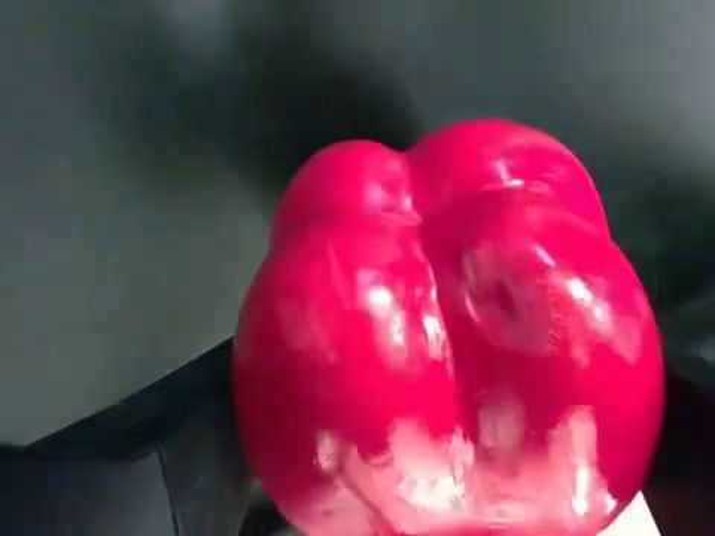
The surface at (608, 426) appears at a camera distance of 0.069 m.
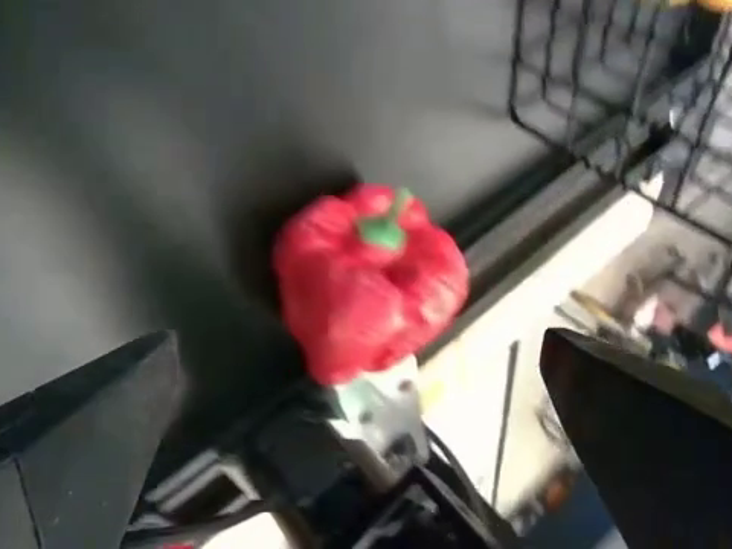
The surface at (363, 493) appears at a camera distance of 0.210 m.
